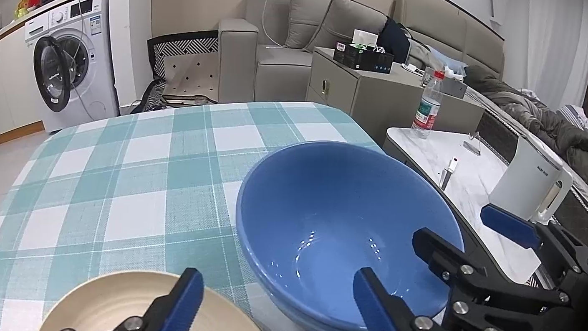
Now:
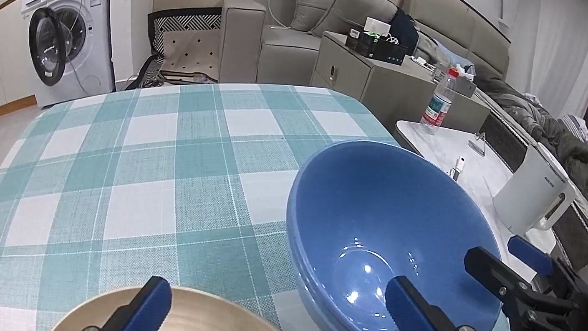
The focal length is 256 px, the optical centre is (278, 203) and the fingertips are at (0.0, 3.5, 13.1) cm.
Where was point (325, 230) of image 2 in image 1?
[282, 225]
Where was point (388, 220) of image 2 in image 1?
[349, 211]
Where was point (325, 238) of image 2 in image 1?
[282, 232]
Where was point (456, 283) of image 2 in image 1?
[418, 271]
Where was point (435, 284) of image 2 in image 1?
[398, 274]
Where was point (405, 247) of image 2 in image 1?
[368, 236]
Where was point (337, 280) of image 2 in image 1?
[300, 271]
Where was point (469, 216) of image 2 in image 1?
[428, 202]
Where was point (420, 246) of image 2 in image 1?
[382, 235]
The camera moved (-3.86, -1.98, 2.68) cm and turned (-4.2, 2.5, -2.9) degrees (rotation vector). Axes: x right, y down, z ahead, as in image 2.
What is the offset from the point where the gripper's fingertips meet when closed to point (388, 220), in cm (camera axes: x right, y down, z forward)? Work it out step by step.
Same point in image 1: (349, 211)
Lens distortion: too large to triangulate
Depth ≈ 21.6 cm
Right of the camera ≈ 9.9 cm
Down from the camera ≈ 1.6 cm
Offset = (right, down, depth) - fingertips = (9.9, 1.6, 21.6) - (0.0, 3.5, 13.1) = (9.9, -1.9, 8.5) cm
Between the fingers? no
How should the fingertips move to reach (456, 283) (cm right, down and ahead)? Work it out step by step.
Same point in image 1: (418, 271)
Lens distortion: too large to triangulate
Depth ≈ 16.1 cm
Right of the camera ≈ 14.2 cm
Down from the camera ≈ 6.3 cm
Offset = (right, down, depth) - fingertips = (14.2, 6.3, 16.1) - (0.0, 3.5, 13.1) = (14.2, 2.8, 3.0) cm
Between the fingers? no
